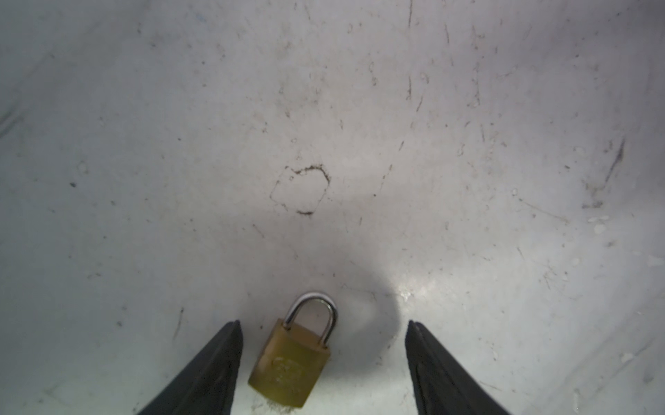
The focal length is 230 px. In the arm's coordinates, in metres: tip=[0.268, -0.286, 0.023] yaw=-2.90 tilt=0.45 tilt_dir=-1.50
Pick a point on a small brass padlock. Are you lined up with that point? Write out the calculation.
Small brass padlock: at (289, 365)
Spot straight below the gripper: (324, 334)
Offset right in the image ≈ -0.013 m
Offset up in the image ≈ -0.008 m
Image right, in the arm's axes = (cos(yaw), sin(yaw)) = (cos(-2.90), sin(-2.90)) = (-0.971, -0.239)
Image up, in the arm's axes = (-sin(yaw), cos(yaw)) = (0.239, -0.971)
Move = offset right * image right + offset up * image up = -0.013 * (-0.971, -0.239) + (-0.008) * (0.239, -0.971) = (0.011, 0.011) m
Goal = tip + move = (0.268, -0.286) + (0.011, 0.011) = (0.279, -0.275) m
Length of the move = sqrt(0.011^2 + 0.011^2) = 0.016 m
Lined up (within 0.02 m)? 0.016 < 0.02, so yes
